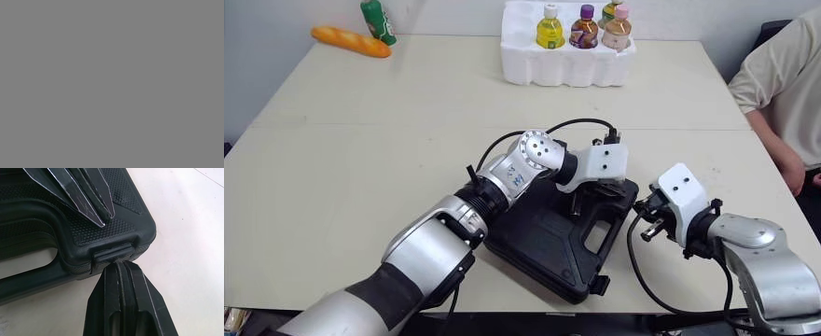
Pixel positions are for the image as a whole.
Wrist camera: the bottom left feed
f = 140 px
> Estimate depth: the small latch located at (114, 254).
91 mm
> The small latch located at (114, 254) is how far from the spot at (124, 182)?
60 mm
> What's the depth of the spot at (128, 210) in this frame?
99 mm
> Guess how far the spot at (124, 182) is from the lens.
109 mm
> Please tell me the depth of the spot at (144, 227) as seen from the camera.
97 mm
